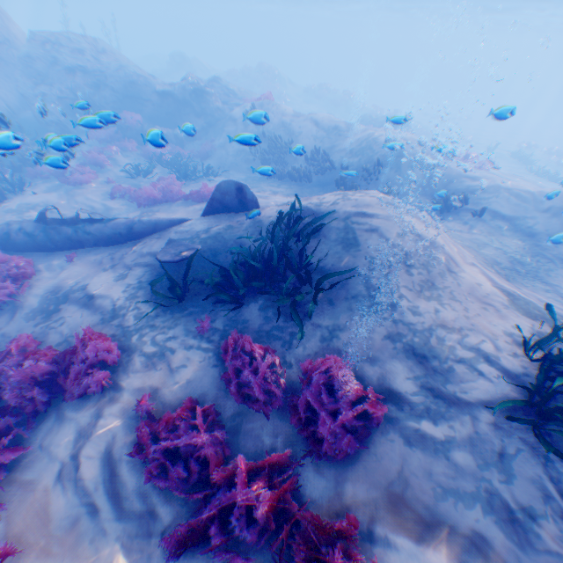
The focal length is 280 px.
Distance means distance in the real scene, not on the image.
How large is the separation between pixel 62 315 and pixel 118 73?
1867 centimetres

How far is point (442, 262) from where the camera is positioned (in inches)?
227

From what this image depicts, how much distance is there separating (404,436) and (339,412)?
2.95ft

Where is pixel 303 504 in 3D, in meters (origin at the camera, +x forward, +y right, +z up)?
(3.50, 0.27, -2.77)

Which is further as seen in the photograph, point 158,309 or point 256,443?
point 158,309

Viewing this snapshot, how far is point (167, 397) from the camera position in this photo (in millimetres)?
4574

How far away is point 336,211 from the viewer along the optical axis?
676 cm

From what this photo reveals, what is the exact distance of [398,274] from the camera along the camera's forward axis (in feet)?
17.7

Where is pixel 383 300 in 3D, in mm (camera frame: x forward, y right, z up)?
(5207, 1879, -350)

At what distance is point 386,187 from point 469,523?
36.6ft

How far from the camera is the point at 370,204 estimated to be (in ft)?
22.1

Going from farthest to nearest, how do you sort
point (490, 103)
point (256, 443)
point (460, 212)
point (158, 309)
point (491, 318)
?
point (490, 103) > point (460, 212) > point (158, 309) > point (491, 318) > point (256, 443)

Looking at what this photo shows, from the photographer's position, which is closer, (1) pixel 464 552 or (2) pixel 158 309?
(1) pixel 464 552

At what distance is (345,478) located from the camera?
12.1 ft

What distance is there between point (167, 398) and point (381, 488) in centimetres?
333

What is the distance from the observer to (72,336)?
5879 mm

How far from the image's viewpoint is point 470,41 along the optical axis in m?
78.1

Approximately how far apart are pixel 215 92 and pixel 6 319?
20.8 meters

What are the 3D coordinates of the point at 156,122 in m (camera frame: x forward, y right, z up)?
(18.75, -8.35, 10.58)

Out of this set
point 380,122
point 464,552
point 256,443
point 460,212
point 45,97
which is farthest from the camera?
point 380,122

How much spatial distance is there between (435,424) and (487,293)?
10.3 ft

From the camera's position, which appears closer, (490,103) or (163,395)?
(163,395)

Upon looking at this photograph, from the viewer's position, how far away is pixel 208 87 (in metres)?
21.1
